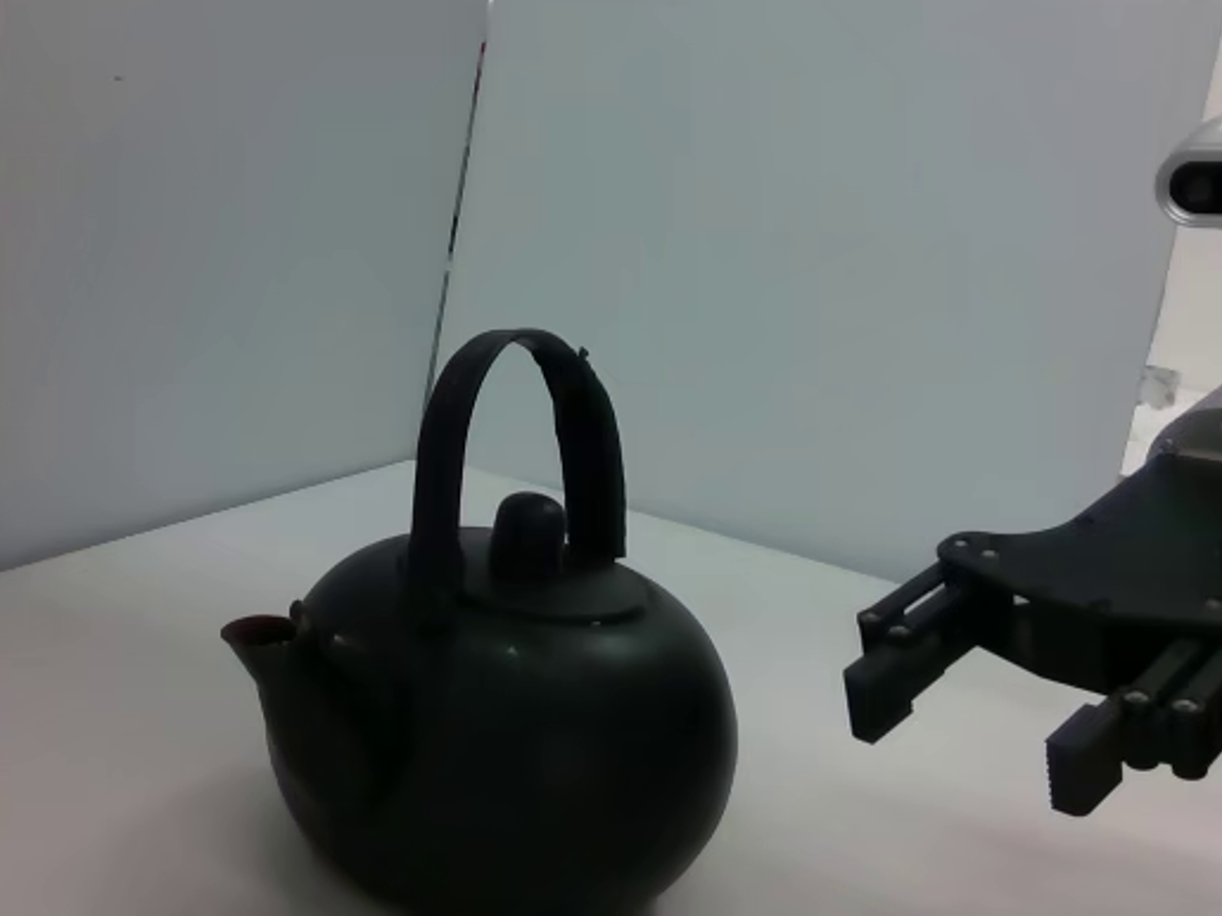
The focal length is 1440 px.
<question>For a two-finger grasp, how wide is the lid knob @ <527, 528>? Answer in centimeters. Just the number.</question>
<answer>2.1</answer>
